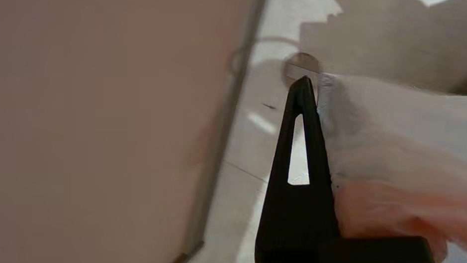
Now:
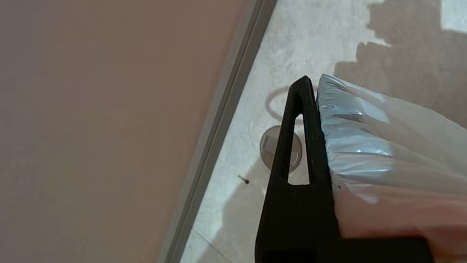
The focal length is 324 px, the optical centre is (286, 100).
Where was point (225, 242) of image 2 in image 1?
[256, 165]
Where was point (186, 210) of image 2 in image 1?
[215, 144]
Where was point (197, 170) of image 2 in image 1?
[224, 104]
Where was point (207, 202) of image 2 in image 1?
[235, 133]
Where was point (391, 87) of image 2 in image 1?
[395, 3]
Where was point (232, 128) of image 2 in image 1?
[254, 61]
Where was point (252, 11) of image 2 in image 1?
out of view
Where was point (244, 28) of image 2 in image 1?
out of view
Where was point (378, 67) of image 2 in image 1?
out of view
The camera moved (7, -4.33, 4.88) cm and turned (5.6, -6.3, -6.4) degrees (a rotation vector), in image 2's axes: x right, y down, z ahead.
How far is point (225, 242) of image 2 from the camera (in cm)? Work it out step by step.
Match in image 1: (256, 165)
Lens distortion: small
Corrected for the turn = (256, 165) rotated by (-5.6, 6.3, 6.4) degrees = (282, 196)
Parallax in x = 282 - 225 = 57 px
Pixels from centre = 282 - 286 = -4 px
Depth = (focal length × move right - pixels from centre × move ahead) / parallax = (324 × 7 - (-4) × 4.88) / 57 = (2268 - (-19.52)) / 57 = 2287.52 / 57 = 40.1 cm
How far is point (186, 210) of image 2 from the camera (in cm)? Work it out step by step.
Match in image 1: (215, 144)
Lens distortion: small
Corrected for the turn = (215, 144) rotated by (-5.6, 6.3, 6.4) degrees = (244, 169)
Parallax in x = 244 - 186 = 58 px
Pixels from centre = 244 - 286 = -42 px
Depth = (focal length × move right - pixels from centre × move ahead) / parallax = (324 × 7 - (-42) × 4.88) / 58 = (2268 - (-204.96)) / 58 = 2472.96 / 58 = 42.6 cm
